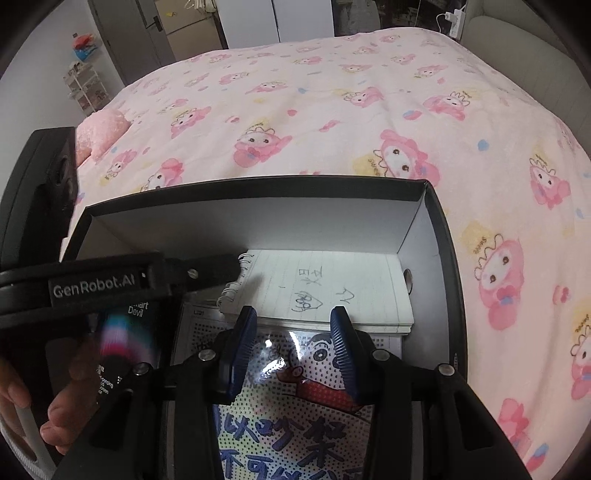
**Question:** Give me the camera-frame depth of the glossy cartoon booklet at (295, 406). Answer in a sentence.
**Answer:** The estimated depth of the glossy cartoon booklet at (295, 406) from the camera is 4.7 in.

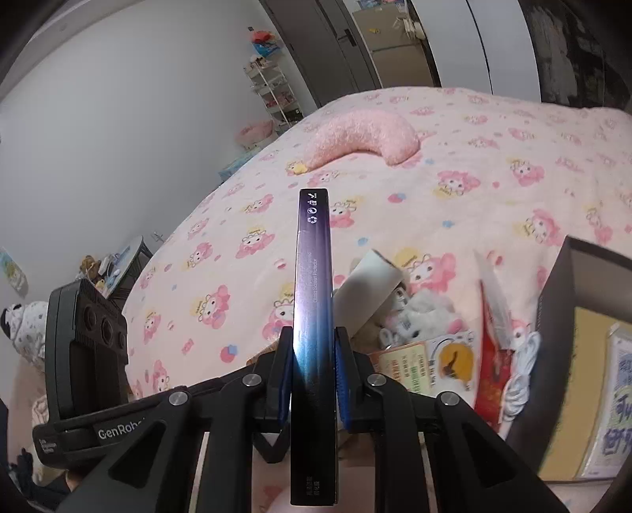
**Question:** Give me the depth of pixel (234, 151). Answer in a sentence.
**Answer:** The estimated depth of pixel (234, 151) from the camera is 73.2 in.

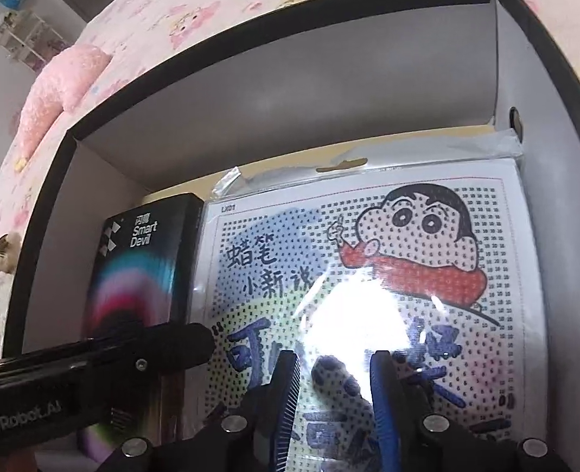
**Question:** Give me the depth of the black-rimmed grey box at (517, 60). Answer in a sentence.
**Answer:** The estimated depth of the black-rimmed grey box at (517, 60) from the camera is 4.0 in.

